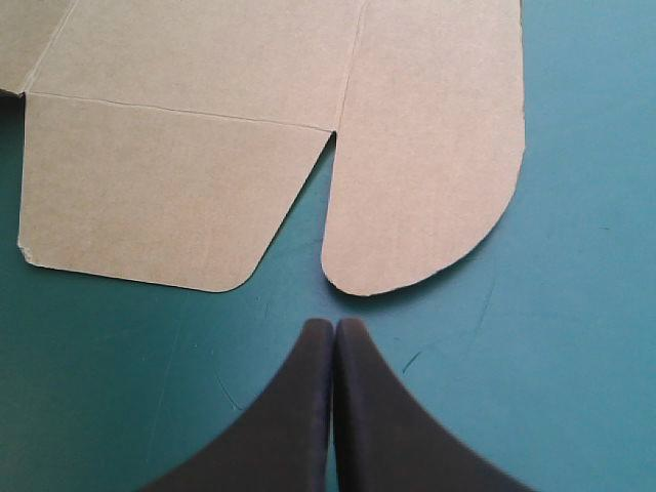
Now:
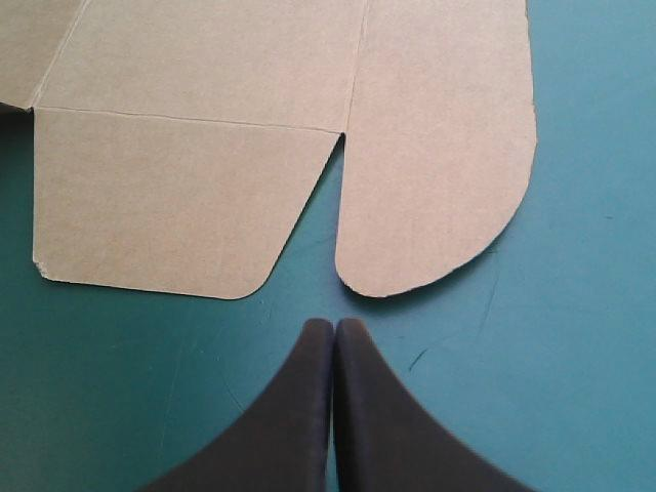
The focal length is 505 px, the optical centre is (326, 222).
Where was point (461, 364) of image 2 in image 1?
[454, 368]
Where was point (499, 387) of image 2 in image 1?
[491, 392]
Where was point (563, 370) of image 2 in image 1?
[554, 378]
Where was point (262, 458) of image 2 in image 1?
on the gripper
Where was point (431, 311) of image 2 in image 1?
[426, 314]
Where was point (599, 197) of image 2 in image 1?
[595, 208]
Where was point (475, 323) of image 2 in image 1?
[469, 327]
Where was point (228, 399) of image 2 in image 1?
[220, 394]
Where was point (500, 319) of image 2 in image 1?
[494, 324]
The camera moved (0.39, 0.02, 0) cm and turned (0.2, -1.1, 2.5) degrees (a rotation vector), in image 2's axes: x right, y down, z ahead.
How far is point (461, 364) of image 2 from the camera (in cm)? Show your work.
Match in image 1: (454, 368)
Lens distortion: small
Without the rotation = (454, 368) rotated by (-0.2, 1.1, -2.5) degrees = (471, 365)
Disparity in x = 471 - 461 = 10 px
Pixels from centre = 471 - 326 = 145 px
Depth = (focal length · move right - pixels from centre · move ahead) / disparity = (505 · 0.39 - 145 · 0) / 10 = (196.95 - 0) / 10 = 196.95 / 10 = 19.7 cm
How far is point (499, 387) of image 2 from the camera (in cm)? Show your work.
Match in image 1: (491, 392)
Lens distortion: small
Without the rotation = (491, 392) rotated by (-0.2, 1.1, -2.5) degrees = (509, 387)
Disparity in x = 509 - 499 = 10 px
Pixels from centre = 509 - 326 = 183 px
Depth = (focal length · move right - pixels from centre · move ahead) / disparity = (505 · 0.39 - 183 · 0) / 10 = (196.95 - 0) / 10 = 196.95 / 10 = 19.7 cm
